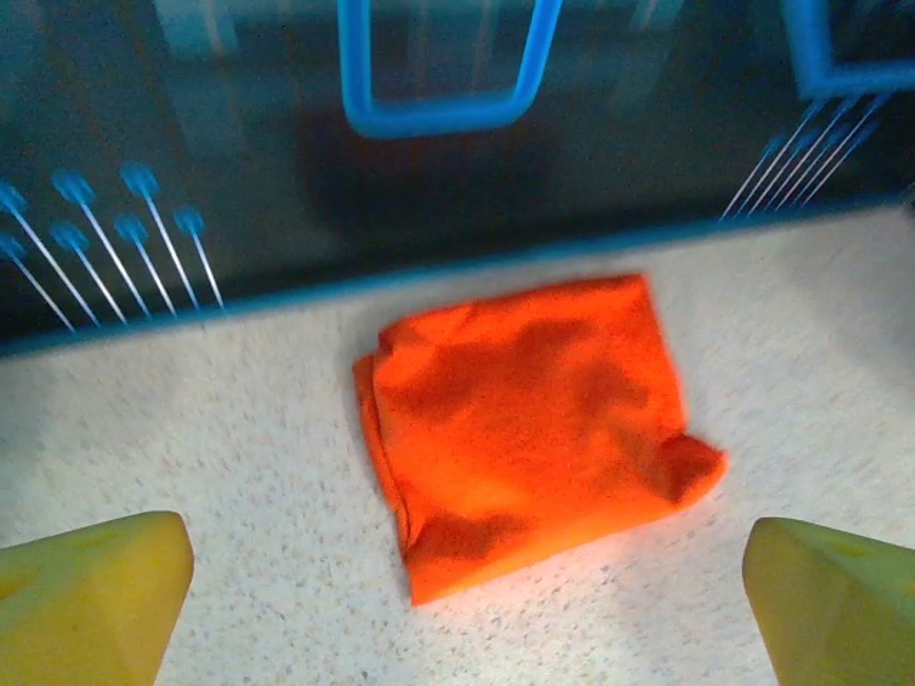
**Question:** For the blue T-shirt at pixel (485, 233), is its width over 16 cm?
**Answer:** There isn't a blue T-shirt in this view.

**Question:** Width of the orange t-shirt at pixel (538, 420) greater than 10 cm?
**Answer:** yes

